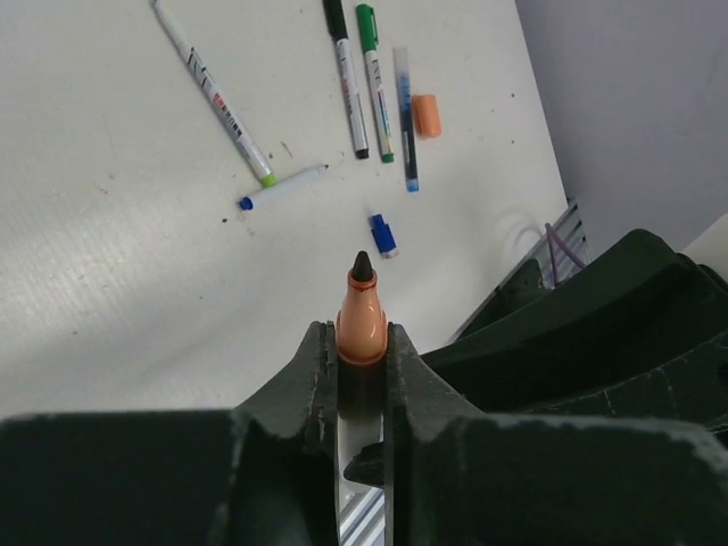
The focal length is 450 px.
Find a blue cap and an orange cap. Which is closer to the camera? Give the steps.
Blue cap: at (380, 228), depth ~ 39.0 cm
Orange cap: at (425, 102), depth ~ 43.6 cm
Depths: 39.0 < 43.6
Answer: blue cap
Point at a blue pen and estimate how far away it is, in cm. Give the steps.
Location: (400, 51)
Opposite edges: (399, 47), (413, 191)
Span in pixels = sqrt((413 - 399)**2 + (191 - 47)**2) = 145 px
True span ~ 14.4 cm
Depth = focal length * true span / span in pixels = 450 * 14.4 / 145 = 44.7 cm
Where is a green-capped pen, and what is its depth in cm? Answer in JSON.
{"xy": [365, 25], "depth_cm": 39.4}
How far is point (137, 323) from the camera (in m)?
0.255
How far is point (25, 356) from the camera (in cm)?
21.8
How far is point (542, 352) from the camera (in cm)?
15.7
